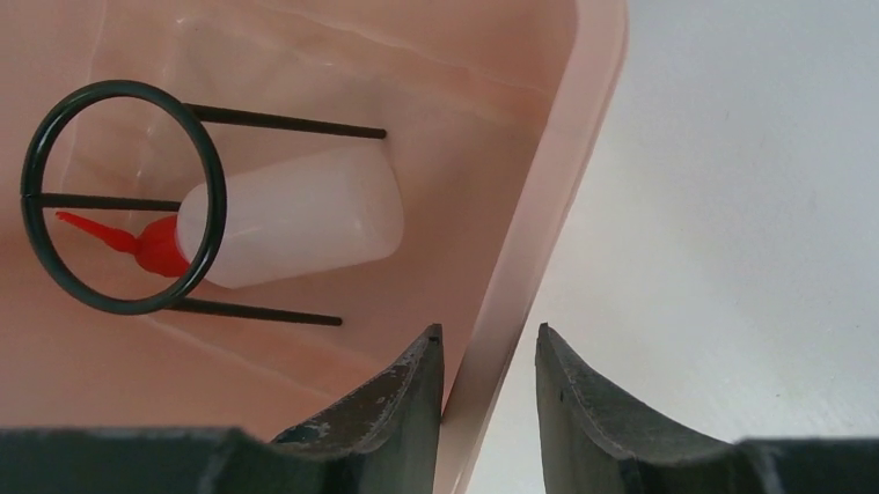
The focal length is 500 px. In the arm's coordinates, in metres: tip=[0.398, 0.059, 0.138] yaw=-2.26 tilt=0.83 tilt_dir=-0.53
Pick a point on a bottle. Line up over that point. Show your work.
Bottle: at (315, 205)
Going straight down, the gripper lands at: (490, 334)
Offset right in the image ~ -0.097 m
Offset up in the image ~ 0.045 m
Image right, in the arm's axes = (cos(yaw), sin(yaw)) = (cos(-2.26), sin(-2.26)) = (-0.636, -0.772)
Image up, in the arm's axes = (-sin(yaw), cos(yaw)) = (0.772, -0.636)
Move = offset right * image right + offset up * image up = -0.097 * (-0.636, -0.772) + 0.045 * (0.772, -0.636) = (0.096, 0.046) m
New position = tip + move = (0.398, 0.059) + (0.096, 0.046) = (0.494, 0.105) m
Distance to move = sqrt(0.096**2 + 0.046**2) = 0.106 m
Lined up to begin with (within 0.02 m)? 0.106 >= 0.02, so no
